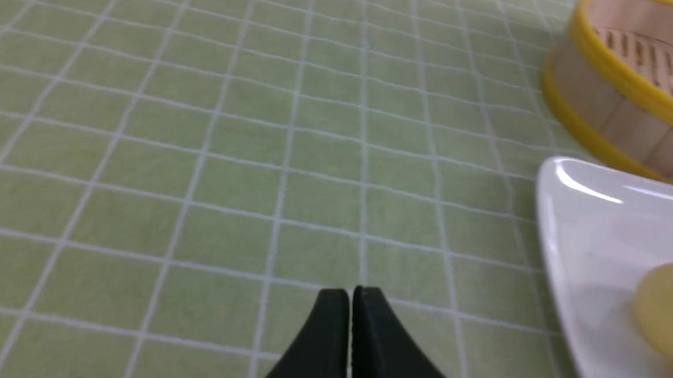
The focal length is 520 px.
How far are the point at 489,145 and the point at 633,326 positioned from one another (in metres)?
0.148

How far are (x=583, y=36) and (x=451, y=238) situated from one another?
20.8 centimetres

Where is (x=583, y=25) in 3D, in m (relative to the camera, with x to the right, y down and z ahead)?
(0.187, -0.124, 0.400)

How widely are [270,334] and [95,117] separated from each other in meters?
0.167

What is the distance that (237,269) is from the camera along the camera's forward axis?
0.253m

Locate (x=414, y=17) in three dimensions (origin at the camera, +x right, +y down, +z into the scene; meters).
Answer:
(0.073, -0.160, 0.488)

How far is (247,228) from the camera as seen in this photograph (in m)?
0.272

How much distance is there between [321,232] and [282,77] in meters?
0.141

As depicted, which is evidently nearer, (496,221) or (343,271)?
(343,271)

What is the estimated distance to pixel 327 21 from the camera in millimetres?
444

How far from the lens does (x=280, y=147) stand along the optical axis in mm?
321

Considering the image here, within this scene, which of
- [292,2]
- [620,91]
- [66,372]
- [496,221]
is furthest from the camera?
[292,2]

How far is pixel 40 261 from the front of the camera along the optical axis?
231 millimetres

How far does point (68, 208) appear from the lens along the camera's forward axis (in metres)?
0.254

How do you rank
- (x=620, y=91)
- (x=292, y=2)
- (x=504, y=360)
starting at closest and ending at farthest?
(x=504, y=360) < (x=620, y=91) < (x=292, y=2)

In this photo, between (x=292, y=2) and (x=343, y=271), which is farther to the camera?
(x=292, y=2)

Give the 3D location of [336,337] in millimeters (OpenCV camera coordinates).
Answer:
(0, 26, 91)

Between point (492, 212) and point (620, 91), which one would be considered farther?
point (620, 91)

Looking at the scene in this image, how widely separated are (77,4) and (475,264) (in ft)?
1.072

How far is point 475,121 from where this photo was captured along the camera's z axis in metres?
0.392

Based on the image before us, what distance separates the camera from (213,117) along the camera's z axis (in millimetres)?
326

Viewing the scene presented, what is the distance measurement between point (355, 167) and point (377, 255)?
6.8 centimetres

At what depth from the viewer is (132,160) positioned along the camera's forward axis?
0.936 ft
